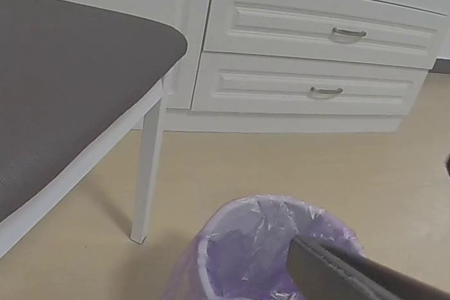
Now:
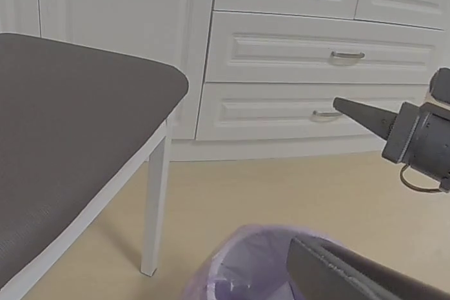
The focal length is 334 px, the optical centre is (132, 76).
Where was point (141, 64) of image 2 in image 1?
[139, 23]
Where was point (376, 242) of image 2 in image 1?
[367, 223]
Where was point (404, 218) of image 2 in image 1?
[396, 201]
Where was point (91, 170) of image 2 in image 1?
[82, 120]
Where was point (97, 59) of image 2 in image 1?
[94, 16]
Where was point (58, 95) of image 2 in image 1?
[52, 47]
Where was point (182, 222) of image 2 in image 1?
[174, 192]
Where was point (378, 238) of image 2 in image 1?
[369, 218]
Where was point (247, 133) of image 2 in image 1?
[243, 106]
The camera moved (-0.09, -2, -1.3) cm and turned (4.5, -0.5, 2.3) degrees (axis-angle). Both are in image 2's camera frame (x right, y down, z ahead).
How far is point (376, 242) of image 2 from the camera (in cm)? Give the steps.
Match in image 1: (367, 223)
Lens distortion: too large to triangulate
Depth ≈ 64.0 cm
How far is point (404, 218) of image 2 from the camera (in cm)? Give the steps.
Match in image 1: (396, 201)
Lens distortion: too large to triangulate
Depth ≈ 69.7 cm
